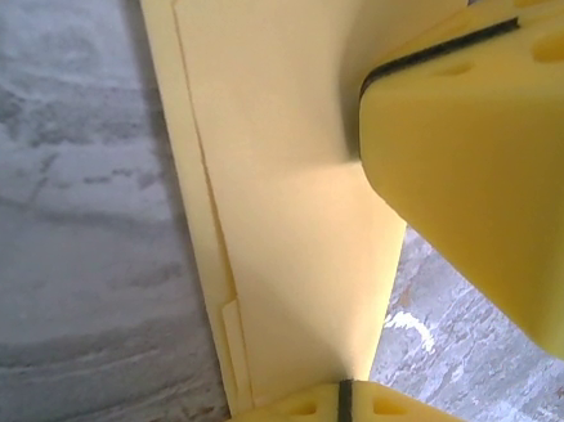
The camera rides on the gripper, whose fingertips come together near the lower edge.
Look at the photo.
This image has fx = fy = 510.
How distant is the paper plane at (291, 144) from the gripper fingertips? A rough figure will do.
5 cm
